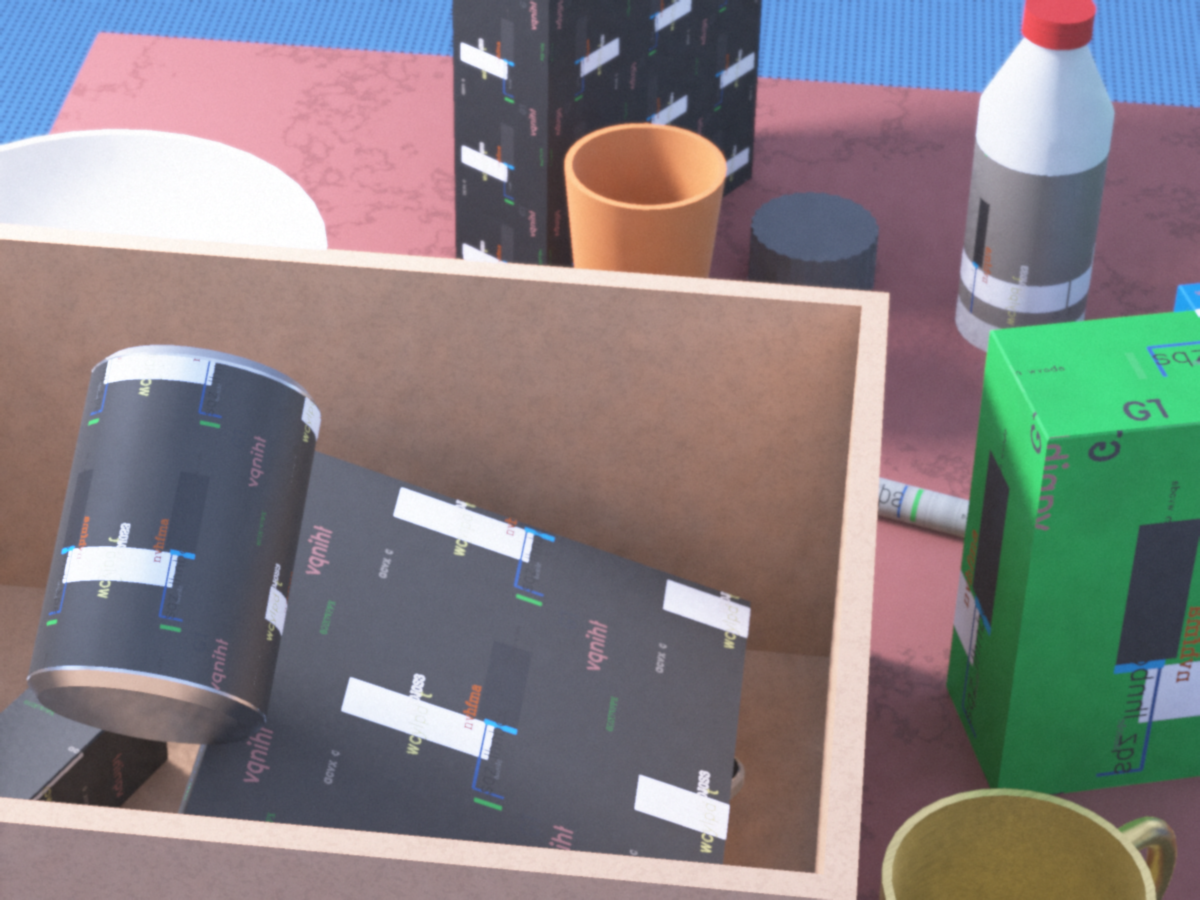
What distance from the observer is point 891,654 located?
1131mm

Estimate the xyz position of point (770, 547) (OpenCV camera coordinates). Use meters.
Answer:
(0.065, 0.037, 1.094)

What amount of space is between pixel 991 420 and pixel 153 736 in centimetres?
31.9

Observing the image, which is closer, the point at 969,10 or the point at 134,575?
the point at 134,575

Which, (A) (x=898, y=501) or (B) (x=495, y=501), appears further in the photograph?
(A) (x=898, y=501)

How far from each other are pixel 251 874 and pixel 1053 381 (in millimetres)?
341

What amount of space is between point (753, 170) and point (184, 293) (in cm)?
43.5

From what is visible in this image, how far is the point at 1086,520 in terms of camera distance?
98.8 centimetres

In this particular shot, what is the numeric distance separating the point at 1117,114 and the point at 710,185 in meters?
0.326

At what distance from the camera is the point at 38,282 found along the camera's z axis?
3.466ft

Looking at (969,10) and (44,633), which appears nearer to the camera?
(44,633)

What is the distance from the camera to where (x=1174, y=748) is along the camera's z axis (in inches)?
41.97

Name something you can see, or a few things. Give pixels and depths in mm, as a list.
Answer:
- bottle (1036, 179): 1234 mm
- cap (813, 243): 1309 mm

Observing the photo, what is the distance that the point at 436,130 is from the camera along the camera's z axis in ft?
4.719

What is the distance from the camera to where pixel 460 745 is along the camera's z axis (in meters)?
0.948

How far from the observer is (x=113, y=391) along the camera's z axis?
88.9 cm

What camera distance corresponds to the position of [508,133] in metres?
1.265

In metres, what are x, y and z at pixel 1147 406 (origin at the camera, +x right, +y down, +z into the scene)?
(0.186, -0.015, 0.978)
